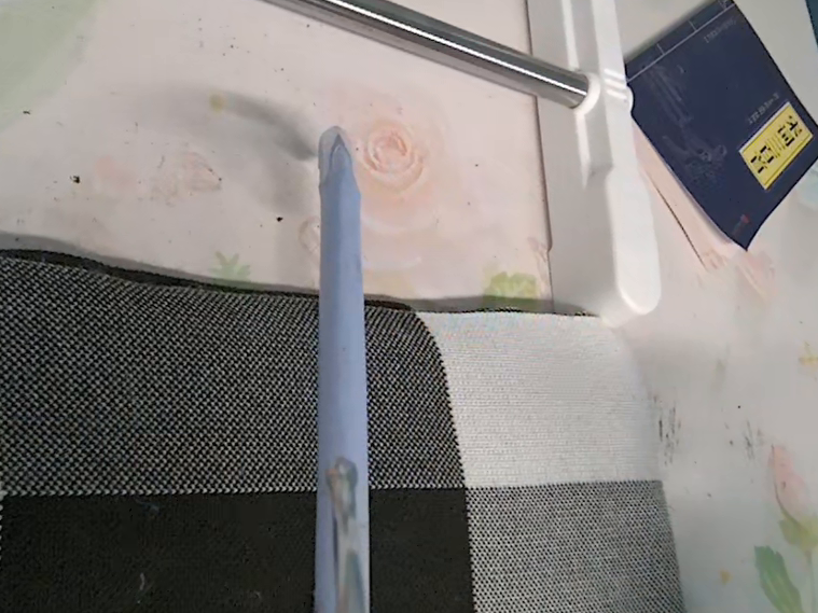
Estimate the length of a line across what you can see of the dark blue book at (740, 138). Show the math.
True size ≈ 13.6 cm
Edge pixels: (663, 33), (785, 198)
Size in pixels = sqrt((785 - 663)^2 + (198 - 33)^2) = 205 px
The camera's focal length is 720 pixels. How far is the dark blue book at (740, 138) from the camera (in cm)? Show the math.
Depth = focal length * true size / size in pixels = 720 * 13.6 / 205 = 47.8 cm
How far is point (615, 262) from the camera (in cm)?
35.3
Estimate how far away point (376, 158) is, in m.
0.35
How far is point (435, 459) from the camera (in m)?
0.29
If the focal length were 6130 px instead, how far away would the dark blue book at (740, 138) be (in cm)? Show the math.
Depth = focal length * true size / size in pixels = 6130 * 13.6 / 205 = 406.7 cm
